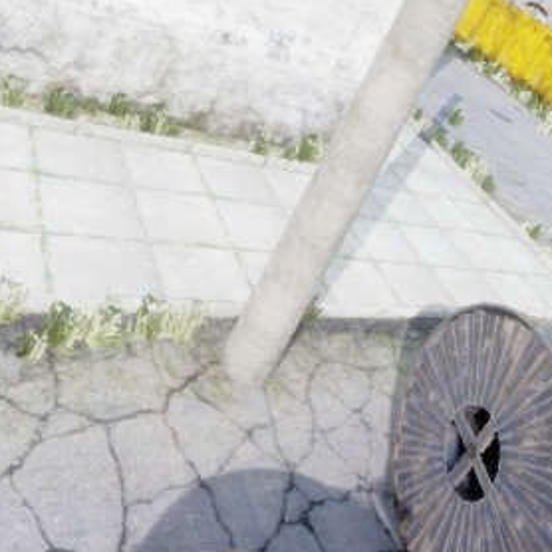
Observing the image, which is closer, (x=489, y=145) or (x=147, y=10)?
(x=147, y=10)

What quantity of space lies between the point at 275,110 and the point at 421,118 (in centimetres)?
575

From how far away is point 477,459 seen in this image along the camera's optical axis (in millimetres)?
4613

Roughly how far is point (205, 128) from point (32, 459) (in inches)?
225

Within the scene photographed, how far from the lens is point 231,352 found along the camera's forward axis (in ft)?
19.1

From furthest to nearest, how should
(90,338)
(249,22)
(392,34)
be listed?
(249,22) > (90,338) > (392,34)

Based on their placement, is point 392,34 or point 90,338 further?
point 90,338

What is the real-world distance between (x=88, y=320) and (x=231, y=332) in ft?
3.95

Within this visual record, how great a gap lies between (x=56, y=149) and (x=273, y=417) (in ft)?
13.3

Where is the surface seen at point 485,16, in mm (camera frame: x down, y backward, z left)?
(-11230, -25194, -9086)

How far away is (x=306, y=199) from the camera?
4.99 m

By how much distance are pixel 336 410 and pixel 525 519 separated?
2.23 m

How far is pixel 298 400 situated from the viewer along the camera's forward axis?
598cm

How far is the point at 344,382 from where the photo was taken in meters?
6.39

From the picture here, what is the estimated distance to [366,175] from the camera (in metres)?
4.66

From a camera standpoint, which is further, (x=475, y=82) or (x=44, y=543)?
(x=475, y=82)

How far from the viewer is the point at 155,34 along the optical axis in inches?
318

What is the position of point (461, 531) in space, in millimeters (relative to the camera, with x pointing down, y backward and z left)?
(1699, -4623, -1302)

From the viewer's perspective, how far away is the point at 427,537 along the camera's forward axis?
495 centimetres

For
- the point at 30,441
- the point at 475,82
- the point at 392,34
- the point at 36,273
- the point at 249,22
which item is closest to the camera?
the point at 392,34

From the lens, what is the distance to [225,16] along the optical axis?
26.8 feet

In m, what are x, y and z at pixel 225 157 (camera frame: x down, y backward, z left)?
(-1.70, -8.93, 0.68)

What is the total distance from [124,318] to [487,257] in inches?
242
